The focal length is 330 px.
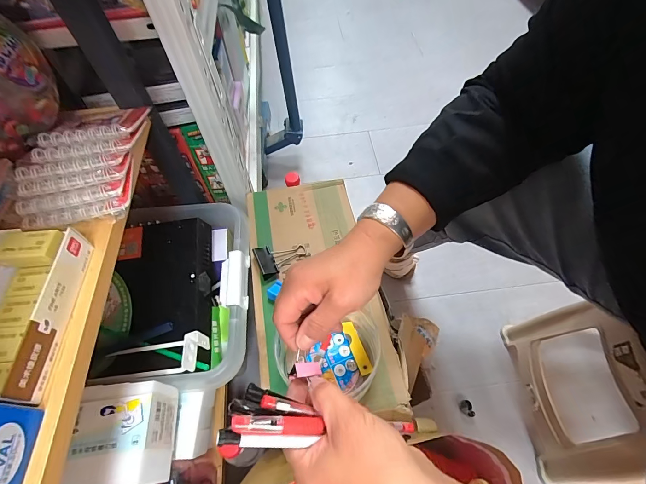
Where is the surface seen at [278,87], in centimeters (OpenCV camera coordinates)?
(-16.6, -57.4, 120.9)

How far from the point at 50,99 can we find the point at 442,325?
2.622ft

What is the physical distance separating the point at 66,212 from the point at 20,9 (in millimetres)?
282

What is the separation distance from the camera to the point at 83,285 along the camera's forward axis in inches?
11.25

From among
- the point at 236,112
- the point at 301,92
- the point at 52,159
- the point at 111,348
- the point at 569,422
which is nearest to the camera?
the point at 52,159

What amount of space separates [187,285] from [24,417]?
26.8 centimetres

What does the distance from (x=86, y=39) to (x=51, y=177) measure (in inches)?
6.01

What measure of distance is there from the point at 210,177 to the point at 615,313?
2.244ft

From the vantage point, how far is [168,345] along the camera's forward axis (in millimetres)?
452

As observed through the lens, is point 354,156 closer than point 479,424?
No

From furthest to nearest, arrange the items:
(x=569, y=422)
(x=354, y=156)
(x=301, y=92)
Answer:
1. (x=301, y=92)
2. (x=354, y=156)
3. (x=569, y=422)

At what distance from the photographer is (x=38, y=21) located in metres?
0.405

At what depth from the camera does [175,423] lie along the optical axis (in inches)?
16.78

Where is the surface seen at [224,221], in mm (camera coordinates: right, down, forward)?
(-178, -38, 592)

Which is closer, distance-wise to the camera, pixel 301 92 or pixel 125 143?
pixel 125 143

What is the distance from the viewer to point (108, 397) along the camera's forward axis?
0.367 metres

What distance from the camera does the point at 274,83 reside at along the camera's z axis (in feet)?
3.941

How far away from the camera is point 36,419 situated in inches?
8.89

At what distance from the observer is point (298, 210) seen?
587 millimetres

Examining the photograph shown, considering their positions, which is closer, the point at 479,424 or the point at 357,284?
the point at 357,284

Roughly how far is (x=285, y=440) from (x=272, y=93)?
1.207 m

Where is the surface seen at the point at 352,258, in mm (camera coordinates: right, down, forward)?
(25, 14, 273)

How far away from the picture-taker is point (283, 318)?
27.5cm
